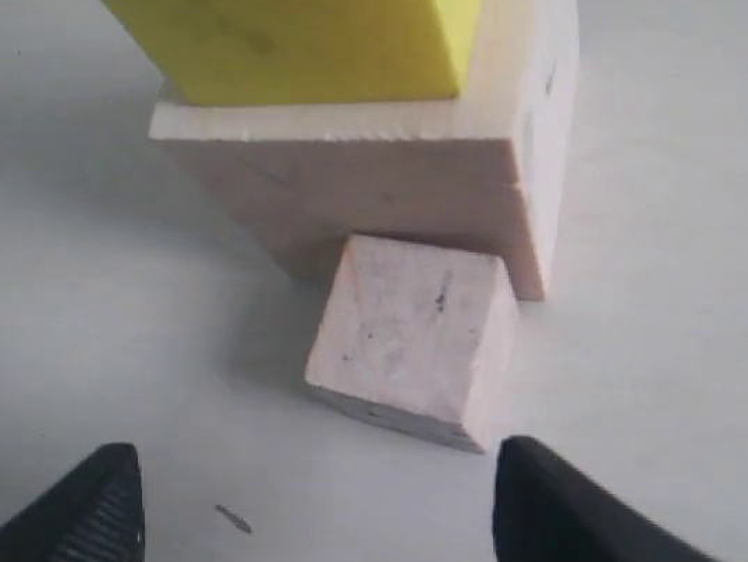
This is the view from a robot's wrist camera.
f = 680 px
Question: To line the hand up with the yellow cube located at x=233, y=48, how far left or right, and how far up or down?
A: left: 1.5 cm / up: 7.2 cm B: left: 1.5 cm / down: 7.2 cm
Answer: A: left: 1.5 cm / up: 7.2 cm

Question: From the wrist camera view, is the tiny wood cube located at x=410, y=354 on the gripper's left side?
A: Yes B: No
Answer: B: No

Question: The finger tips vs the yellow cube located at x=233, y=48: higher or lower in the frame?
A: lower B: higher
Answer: A: lower

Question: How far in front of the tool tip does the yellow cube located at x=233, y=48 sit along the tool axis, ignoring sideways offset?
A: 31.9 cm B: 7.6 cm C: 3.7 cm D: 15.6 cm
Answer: C: 3.7 cm

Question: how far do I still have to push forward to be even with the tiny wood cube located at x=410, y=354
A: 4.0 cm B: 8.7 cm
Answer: A: 4.0 cm

